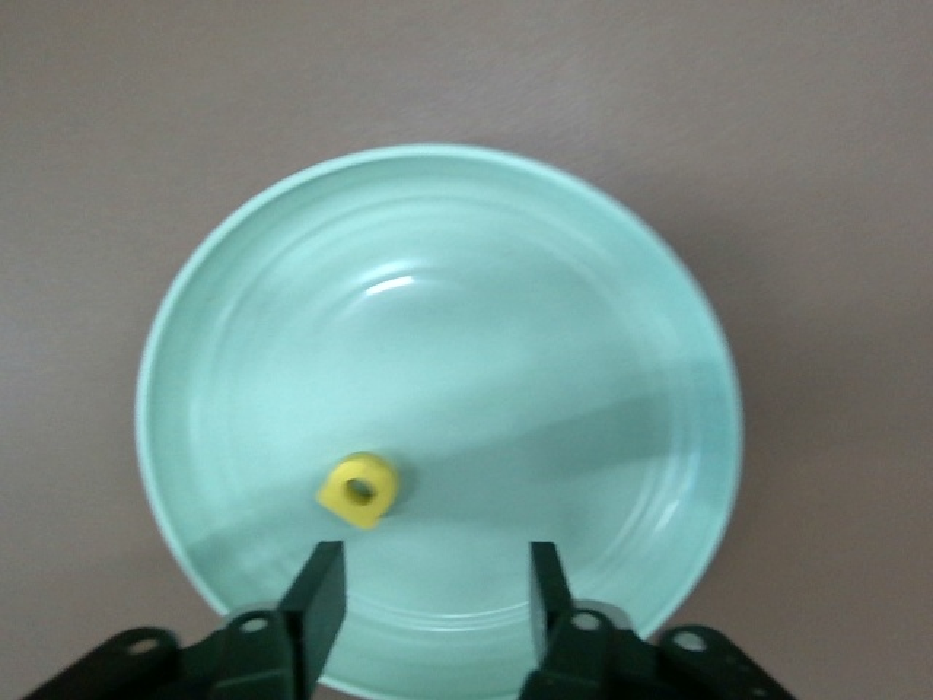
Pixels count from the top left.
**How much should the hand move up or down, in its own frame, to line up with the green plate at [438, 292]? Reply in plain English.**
The TCP, moving up or down in the gripper's frame to center on the green plate at [438, 292], needs to go 0.08 m up.

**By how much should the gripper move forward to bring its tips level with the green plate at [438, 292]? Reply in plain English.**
Along the tool axis, the green plate at [438, 292] sits beyond the tool tip by 0.04 m.

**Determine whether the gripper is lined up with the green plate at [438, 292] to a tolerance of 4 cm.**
No

